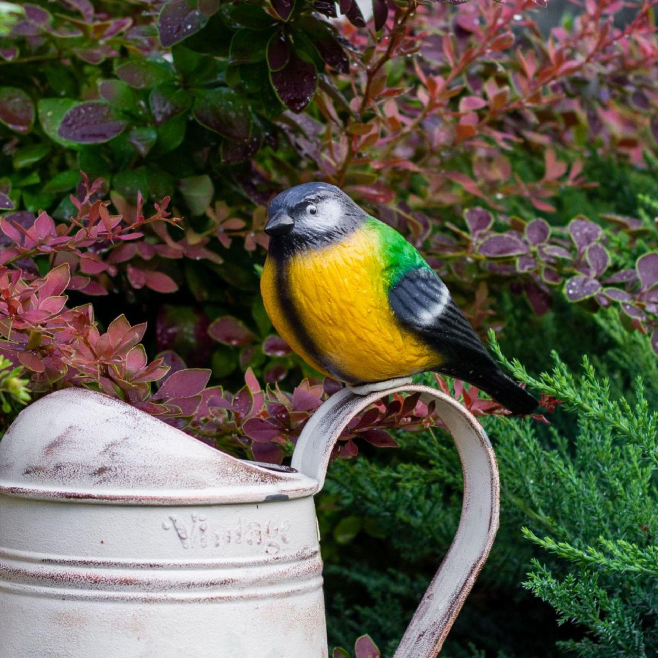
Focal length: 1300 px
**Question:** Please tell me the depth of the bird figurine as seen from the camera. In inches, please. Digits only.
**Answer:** 20.4

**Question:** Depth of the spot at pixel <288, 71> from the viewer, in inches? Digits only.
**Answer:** 25.0

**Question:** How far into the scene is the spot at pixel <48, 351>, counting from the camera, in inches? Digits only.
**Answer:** 21.3

